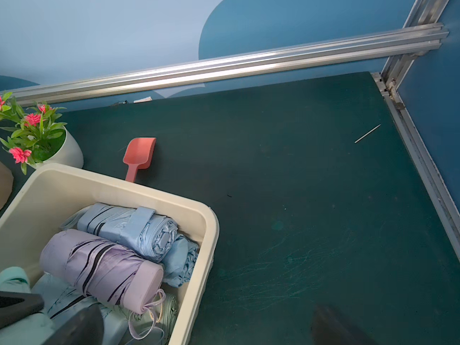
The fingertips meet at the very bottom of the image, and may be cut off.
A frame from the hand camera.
### How far to go forward till I'm level with the mint umbrella located at (12, 280)? Tell me briefly.
About 11.6 centimeters.

### Exercise: find the lateral displacement from the fingertips to the mint umbrella located at (12, 280). Tell me briefly.
That's 20.1 centimeters left.

